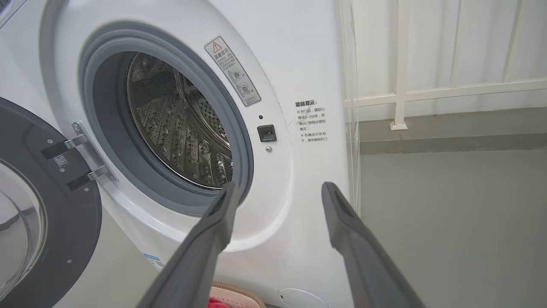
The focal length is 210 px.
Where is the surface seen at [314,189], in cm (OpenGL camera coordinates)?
(4.9, -3.9, -24.8)

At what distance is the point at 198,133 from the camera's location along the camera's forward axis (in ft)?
2.053

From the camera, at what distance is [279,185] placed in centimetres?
28.5

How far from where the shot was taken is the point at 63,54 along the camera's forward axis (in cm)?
29.0

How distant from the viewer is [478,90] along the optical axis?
2.505 ft

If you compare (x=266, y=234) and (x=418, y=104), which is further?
(x=418, y=104)

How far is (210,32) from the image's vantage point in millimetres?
208

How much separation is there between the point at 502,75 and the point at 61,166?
131.8 cm

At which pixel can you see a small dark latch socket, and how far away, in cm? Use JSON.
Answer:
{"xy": [267, 132], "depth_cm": 25.0}

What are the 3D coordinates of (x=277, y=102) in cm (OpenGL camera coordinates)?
(0.4, 5.8, -22.3)

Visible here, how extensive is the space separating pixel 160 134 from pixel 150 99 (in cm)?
9.1

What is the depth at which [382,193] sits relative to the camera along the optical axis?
0.713 m

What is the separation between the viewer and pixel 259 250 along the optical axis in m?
0.353

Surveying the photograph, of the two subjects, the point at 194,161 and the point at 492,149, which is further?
the point at 492,149

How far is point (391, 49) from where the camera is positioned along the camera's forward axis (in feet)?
2.451

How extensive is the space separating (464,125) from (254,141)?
1.001 metres

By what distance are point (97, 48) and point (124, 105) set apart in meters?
0.123

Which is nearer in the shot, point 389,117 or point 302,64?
point 302,64
